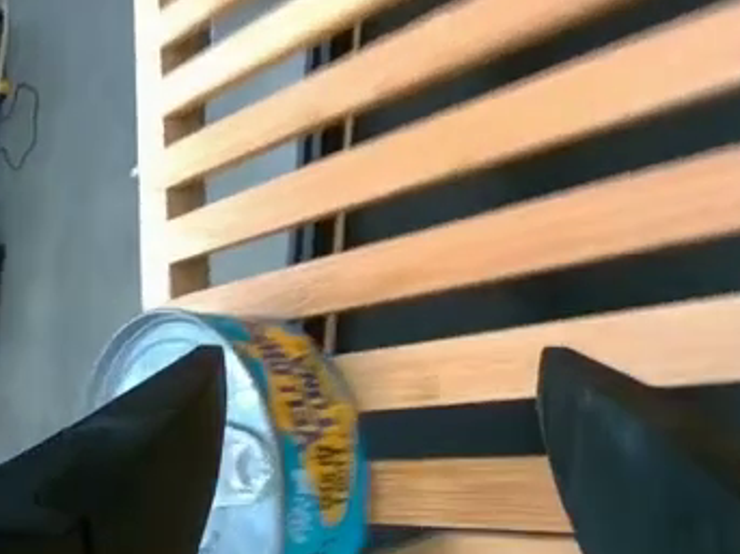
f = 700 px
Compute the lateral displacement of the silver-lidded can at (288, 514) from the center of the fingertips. 0.7 inches to the left
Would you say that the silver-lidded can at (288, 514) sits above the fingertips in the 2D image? no
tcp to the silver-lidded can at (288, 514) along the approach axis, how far 1.1 inches
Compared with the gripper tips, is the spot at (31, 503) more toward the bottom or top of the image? bottom
